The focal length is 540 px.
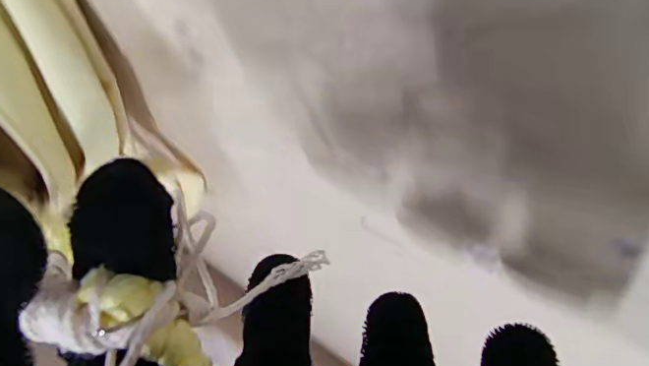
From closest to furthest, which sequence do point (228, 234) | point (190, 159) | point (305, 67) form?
1. point (305, 67)
2. point (190, 159)
3. point (228, 234)

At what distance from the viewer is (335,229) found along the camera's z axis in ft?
0.758

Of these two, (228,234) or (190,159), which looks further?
(228,234)

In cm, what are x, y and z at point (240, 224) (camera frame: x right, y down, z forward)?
(-5.4, 2.7, 33.8)

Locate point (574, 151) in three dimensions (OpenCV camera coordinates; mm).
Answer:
(48, -6, 107)

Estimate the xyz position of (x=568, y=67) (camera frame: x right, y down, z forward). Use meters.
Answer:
(0.041, -0.019, 0.094)

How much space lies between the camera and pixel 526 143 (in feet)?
0.375

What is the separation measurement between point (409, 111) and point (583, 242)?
5.0 centimetres

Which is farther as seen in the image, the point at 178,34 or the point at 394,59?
the point at 178,34

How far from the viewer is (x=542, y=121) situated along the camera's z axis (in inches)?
4.22

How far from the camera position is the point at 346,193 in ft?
0.639

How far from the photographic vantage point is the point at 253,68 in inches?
6.62

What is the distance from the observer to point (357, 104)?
0.477 ft

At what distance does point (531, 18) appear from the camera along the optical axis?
0.299 feet

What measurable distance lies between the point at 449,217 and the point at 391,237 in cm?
4.3

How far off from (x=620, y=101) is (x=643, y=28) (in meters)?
0.015

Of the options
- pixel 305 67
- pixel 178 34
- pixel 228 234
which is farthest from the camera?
pixel 228 234

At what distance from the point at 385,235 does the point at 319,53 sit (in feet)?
0.278

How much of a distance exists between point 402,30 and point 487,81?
0.78 inches

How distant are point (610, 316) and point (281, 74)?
11.0 centimetres

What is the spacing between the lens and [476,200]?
143 millimetres

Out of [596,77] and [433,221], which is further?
[433,221]

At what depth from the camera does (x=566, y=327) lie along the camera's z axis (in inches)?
6.44
